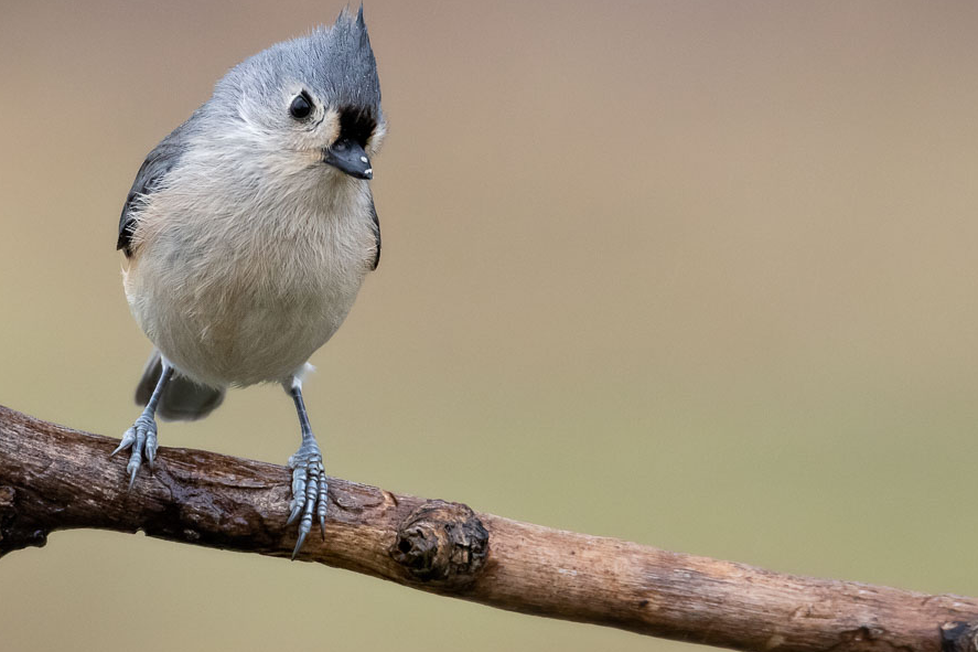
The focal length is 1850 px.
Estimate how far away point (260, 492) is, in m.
0.373
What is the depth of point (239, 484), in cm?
37.6
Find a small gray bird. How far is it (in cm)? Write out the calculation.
Location: (256, 236)
Opposite edges: (135, 480), (343, 12)
Span in the image = √((343 - 135)² + (480 - 12)²) = 512 px
Actual span ≈ 11.0 cm
Distance = focal length · actual span / span in the image = 1850 · 11.0 / 512 = 39.7 cm
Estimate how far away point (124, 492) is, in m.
0.365
